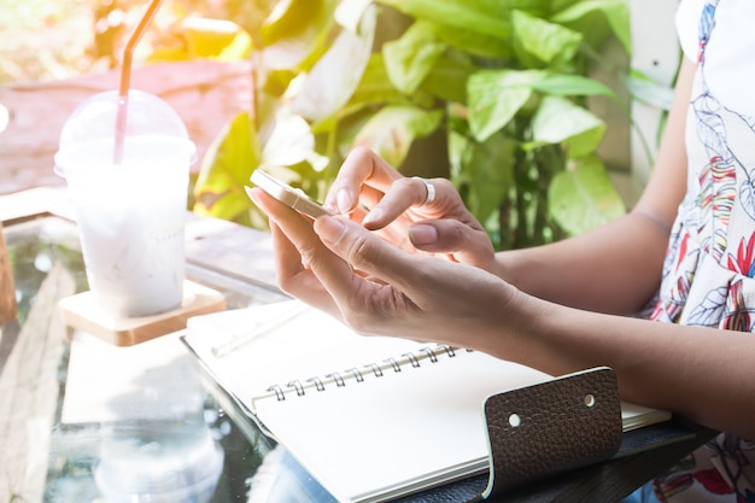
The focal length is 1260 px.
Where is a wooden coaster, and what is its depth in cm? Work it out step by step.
Position in the image: (139, 326)
Opposite edges: (66, 323), (224, 306)
Span in pixels = √((224 - 66)² + (323 - 306)²) = 159 px
Physical span ≈ 11.2 cm
Distance from the camera = focal length · physical span / span in pixels = 1260 · 11.2 / 159 = 88.8 cm
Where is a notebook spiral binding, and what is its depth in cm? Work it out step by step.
Position in the image: (364, 372)
Opposite edges: (270, 393), (470, 350)
Span in pixels = √((470 - 270)² + (393 - 350)²) = 205 px
Physical span ≈ 12.4 cm
Distance from the camera = focal length · physical span / span in pixels = 1260 · 12.4 / 205 = 76.2 cm
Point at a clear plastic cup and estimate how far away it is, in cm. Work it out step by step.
Position in the image: (128, 200)
Opposite edges: (116, 92), (140, 314)
Span in pixels = √((140 - 116)² + (314 - 92)²) = 223 px
Physical span ≈ 15.5 cm
Distance from the camera = focal length · physical span / span in pixels = 1260 · 15.5 / 223 = 87.6 cm
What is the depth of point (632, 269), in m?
0.961
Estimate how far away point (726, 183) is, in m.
0.848
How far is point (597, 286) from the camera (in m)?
0.947
